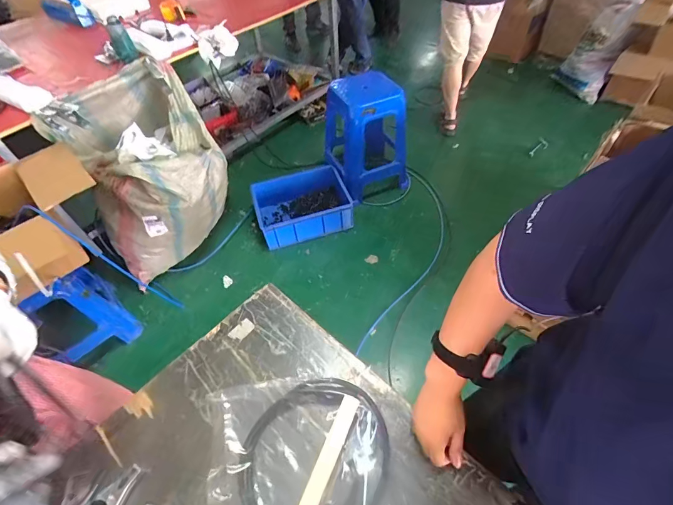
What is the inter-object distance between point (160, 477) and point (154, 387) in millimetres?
141

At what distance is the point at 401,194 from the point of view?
2.079m

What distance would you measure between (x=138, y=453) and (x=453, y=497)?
1.585 feet

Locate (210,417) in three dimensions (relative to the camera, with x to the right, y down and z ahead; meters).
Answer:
(-0.208, 0.272, 0.579)

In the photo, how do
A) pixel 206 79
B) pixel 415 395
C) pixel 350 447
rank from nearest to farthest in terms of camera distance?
pixel 350 447 < pixel 415 395 < pixel 206 79

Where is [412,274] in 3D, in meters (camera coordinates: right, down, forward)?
(0.383, 0.109, 1.766)

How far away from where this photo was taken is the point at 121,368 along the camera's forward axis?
1.471 m

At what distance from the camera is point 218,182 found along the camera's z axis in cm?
158.1

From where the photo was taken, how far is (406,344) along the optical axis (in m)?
1.421

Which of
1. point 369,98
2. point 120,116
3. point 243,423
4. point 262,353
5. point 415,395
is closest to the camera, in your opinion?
point 243,423

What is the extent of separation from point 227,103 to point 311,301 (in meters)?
1.547

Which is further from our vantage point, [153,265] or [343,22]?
[343,22]

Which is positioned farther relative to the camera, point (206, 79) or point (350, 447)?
point (206, 79)

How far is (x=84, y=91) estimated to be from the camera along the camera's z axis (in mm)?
1412

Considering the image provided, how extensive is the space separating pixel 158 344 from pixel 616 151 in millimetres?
1843

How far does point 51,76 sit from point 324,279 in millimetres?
1454

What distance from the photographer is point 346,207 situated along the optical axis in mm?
1789

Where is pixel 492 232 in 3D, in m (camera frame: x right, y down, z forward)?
(1.186, -0.150, 2.661)

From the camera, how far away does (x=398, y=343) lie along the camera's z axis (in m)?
1.419

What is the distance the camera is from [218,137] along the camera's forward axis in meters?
2.477

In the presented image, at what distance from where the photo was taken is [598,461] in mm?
255

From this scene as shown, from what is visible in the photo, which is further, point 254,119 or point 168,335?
point 254,119

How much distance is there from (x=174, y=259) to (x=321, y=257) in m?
0.679
